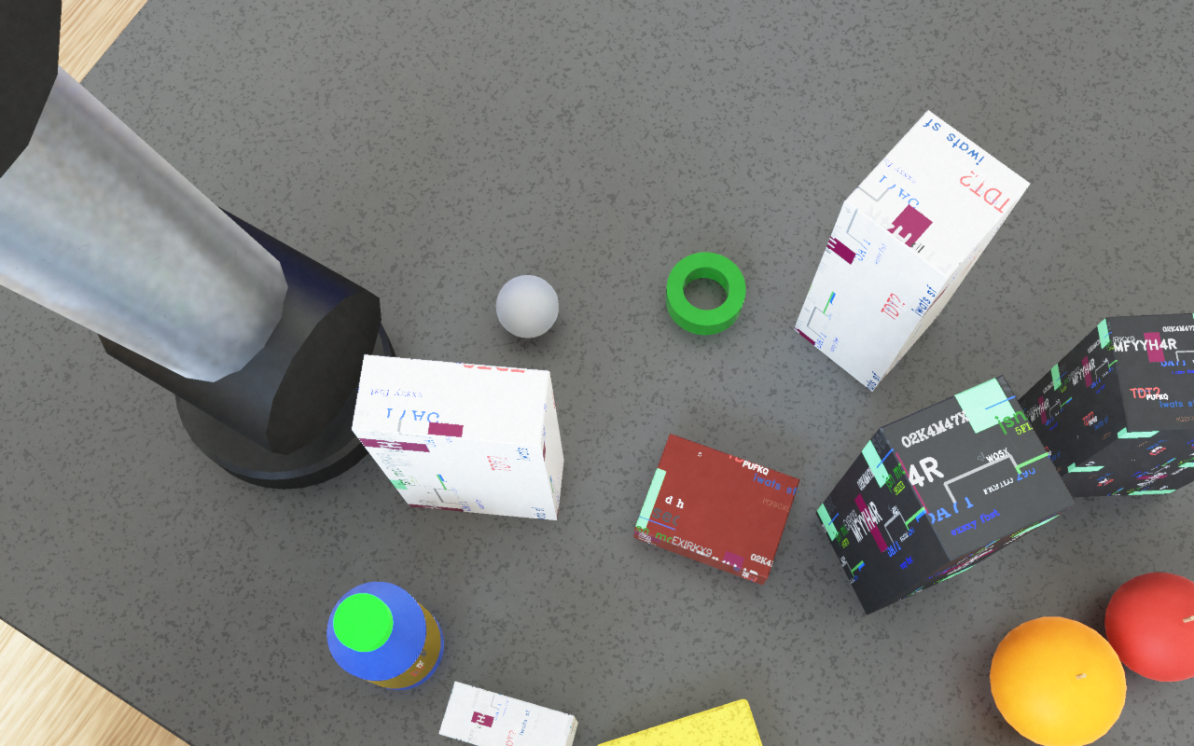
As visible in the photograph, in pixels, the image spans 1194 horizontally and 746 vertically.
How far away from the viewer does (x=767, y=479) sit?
0.78m

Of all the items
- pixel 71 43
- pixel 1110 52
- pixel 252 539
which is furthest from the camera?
pixel 71 43

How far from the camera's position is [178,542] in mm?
797

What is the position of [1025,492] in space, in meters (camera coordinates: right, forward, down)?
(0.210, 0.591, 0.059)

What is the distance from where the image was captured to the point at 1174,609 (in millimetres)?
715

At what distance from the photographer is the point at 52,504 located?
80.6cm

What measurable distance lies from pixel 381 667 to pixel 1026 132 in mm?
590

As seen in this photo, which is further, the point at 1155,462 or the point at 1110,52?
the point at 1110,52

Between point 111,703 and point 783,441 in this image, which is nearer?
point 783,441

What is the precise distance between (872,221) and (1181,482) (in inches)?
11.61

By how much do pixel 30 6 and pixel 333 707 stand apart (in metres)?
0.52

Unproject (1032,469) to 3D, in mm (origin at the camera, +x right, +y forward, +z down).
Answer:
(214, 595, 48)

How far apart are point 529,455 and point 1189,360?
36.0 centimetres

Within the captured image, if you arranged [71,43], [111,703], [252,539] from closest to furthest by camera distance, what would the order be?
[252,539] → [111,703] → [71,43]

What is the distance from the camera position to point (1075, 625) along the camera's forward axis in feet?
2.35

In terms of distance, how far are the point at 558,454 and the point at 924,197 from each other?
0.27 metres

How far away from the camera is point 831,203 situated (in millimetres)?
869

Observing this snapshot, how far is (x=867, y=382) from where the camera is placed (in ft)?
2.68

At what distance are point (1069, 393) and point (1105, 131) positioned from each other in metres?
0.27

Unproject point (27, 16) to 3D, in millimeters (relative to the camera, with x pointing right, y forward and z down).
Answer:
(-169, 358, -106)

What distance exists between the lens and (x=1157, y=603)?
0.72 metres

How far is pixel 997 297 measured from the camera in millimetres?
844

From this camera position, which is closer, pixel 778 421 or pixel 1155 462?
pixel 1155 462
